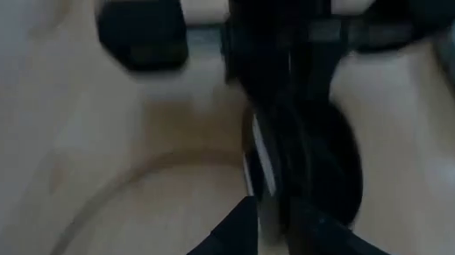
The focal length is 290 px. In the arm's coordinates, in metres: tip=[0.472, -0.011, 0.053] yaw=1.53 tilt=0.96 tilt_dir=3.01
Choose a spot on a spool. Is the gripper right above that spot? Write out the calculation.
Spool: at (309, 166)
Spot straight below the gripper: (253, 246)
Error right in the image ≈ 0.019 m
Error up in the image ≈ 0.024 m
Image right, in the arm's axes = (cos(yaw), sin(yaw)) = (cos(1.53), sin(1.53)) = (0.041, 0.999)
Image up, in the arm's axes = (-sin(yaw), cos(yaw)) = (-0.999, 0.041)
Move = error right * image right + error up * image up = 0.019 * (0.041, 0.999) + 0.024 * (-0.999, 0.041) = (-0.023, 0.020) m
Target = tip + move = (0.472, -0.011) + (-0.023, 0.020) = (0.449, 0.009) m
Length of the move = sqrt((-0.023)^2 + 0.020^2) = 0.030 m
Lined up (within 0.02 m)? 0.030 >= 0.02, so no
